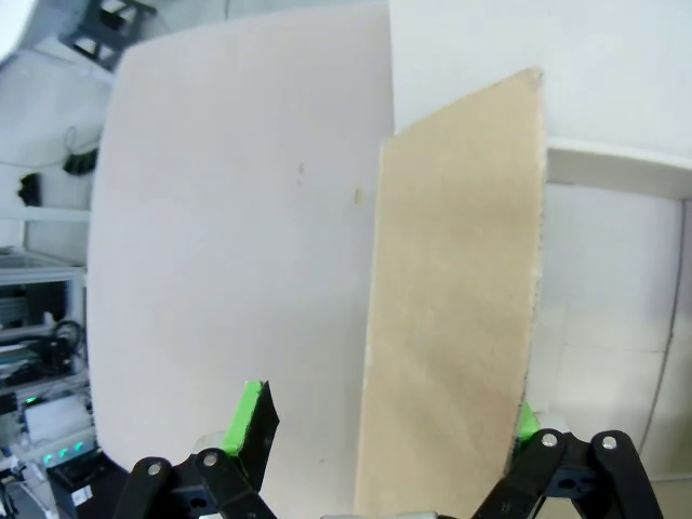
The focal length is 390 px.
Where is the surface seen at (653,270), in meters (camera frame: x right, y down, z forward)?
(0.242, 0.004, 0.242)

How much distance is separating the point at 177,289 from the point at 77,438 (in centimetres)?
183.8

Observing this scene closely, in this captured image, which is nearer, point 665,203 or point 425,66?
point 425,66

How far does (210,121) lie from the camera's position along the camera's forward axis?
37.2 cm

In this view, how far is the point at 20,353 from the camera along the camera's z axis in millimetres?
1485

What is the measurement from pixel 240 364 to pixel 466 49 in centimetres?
33.2

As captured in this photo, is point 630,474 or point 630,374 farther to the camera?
point 630,374

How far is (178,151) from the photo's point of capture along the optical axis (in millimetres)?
388

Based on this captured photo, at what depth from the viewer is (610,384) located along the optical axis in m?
0.26

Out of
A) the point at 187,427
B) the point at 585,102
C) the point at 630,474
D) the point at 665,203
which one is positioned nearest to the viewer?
the point at 630,474

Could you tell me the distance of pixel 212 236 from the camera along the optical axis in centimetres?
37.5

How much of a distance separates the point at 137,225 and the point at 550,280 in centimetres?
42.8

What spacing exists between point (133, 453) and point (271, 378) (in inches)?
10.97

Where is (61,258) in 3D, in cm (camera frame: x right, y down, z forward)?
(-146.7, -3.2, 164.9)

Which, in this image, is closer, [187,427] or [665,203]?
[665,203]

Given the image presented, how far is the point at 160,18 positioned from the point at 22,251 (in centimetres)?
146.9

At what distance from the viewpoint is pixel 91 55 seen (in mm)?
1472

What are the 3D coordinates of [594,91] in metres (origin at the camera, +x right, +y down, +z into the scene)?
(0.133, -0.093, 0.166)

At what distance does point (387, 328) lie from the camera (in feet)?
0.66

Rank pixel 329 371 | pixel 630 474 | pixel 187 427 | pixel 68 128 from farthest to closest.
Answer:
pixel 68 128 → pixel 187 427 → pixel 329 371 → pixel 630 474

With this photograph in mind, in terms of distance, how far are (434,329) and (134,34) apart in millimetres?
1962

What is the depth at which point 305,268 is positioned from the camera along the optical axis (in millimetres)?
343

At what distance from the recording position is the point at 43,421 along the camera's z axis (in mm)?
1357
